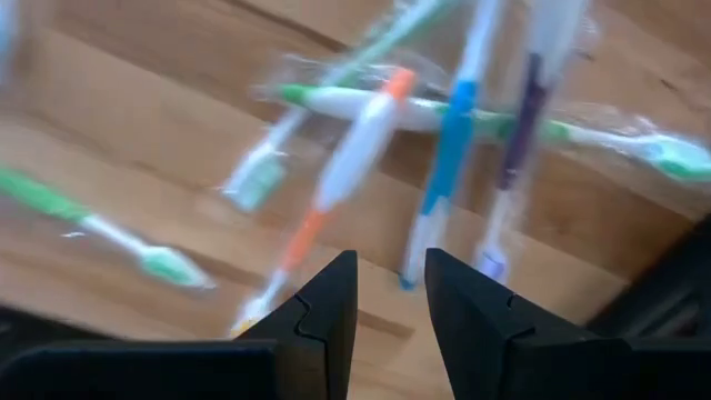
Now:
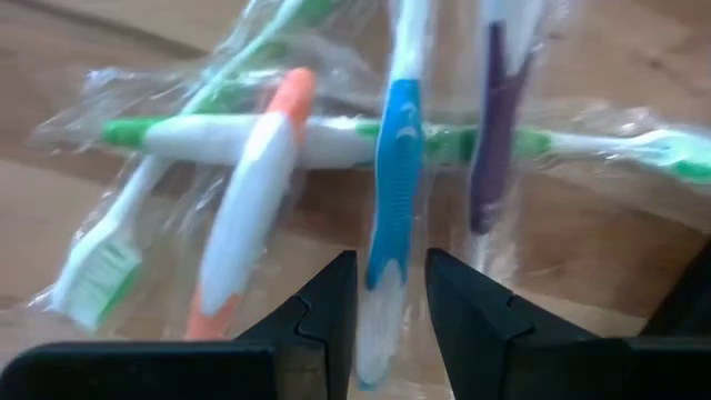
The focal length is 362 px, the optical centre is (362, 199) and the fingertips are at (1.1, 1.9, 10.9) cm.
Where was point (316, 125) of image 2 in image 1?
[410, 102]
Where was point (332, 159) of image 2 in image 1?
[417, 125]
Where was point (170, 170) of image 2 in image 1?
[311, 119]
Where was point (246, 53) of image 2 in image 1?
[370, 52]
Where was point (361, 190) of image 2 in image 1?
[430, 149]
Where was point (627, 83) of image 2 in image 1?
[637, 96]
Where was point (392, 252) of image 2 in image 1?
[441, 193]
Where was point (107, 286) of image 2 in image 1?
[265, 184]
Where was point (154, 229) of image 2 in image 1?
[297, 154]
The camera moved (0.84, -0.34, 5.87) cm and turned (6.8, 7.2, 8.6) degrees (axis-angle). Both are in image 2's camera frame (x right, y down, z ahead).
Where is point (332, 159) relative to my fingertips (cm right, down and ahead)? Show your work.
Same point in image 1: (417, 125)
Lens distortion: small
Corrected for the turn = (417, 125) rotated by (-6.8, -7.2, -8.6) degrees = (362, 165)
Parallax in x = 362 - 332 = 30 px
Pixels from centre = 362 - 362 = 0 px
Depth = (focal length · move right - pixels from centre · move ahead) / parallax = (362 · 0.84 - 0 · 5.87) / 30 = (304.08 - 0) / 30 = 304.08 / 30 = 10.1 cm
Right of the camera = (x - centre x) · depth / focal length = (332 - 362) · 10.1 / 362 = -0.8 cm
Down from the camera = (y - centre y) · depth / focal length = (159 - 199) · 10.1 / 362 = -1.1 cm
Offset = (right, down, depth) - fingertips = (-0.8, -1.1, 10.1) - (1.1, 1.9, 10.9) = (-1.9, -3.0, -0.8) cm
Between the fingers? no
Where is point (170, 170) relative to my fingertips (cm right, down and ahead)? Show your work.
Same point in image 1: (311, 119)
Lens distortion: small
Corrected for the turn = (311, 119) rotated by (-6.8, -7.2, -8.6) degrees = (257, 173)
Parallax in x = 257 - 170 = 87 px
Pixels from centre = 257 - 362 = -105 px
Depth = (focal length · move right - pixels from centre · move ahead) / parallax = (362 · 0.84 - (-105) · 5.87) / 87 = (304.08 - (-616.35)) / 87 = 920.43 / 87 = 10.6 cm
Right of the camera = (x - centre x) · depth / focal length = (170 - 362) · 10.6 / 362 = -5.6 cm
Down from the camera = (y - centre y) · depth / focal length = (170 - 199) · 10.6 / 362 = -0.8 cm
Offset = (right, down, depth) - fingertips = (-5.6, -0.8, 10.6) - (1.1, 1.9, 10.9) = (-6.7, -2.7, -0.3) cm
Between the fingers? no
